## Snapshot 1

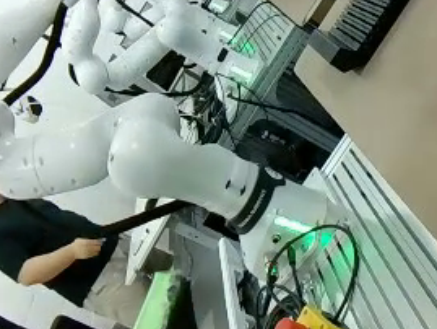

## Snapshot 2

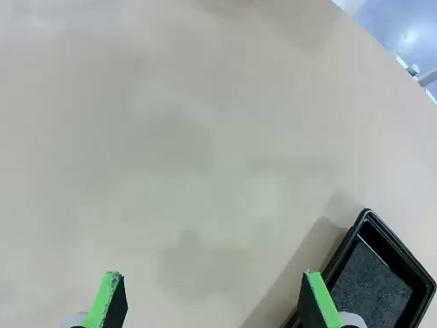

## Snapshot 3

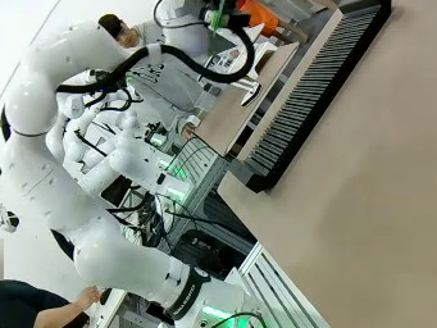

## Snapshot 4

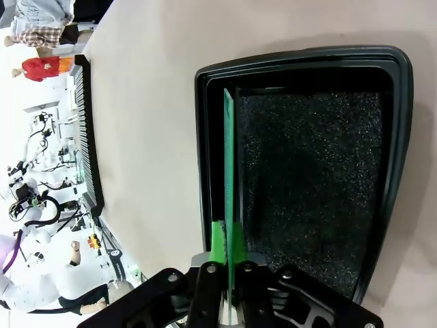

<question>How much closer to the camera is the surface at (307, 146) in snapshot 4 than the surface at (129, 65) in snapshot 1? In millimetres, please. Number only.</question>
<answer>1920</answer>
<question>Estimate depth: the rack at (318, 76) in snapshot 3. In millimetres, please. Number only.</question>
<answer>939</answer>
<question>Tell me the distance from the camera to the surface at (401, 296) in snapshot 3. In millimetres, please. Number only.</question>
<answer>425</answer>
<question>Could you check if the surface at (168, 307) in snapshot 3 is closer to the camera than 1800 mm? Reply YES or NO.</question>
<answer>YES</answer>
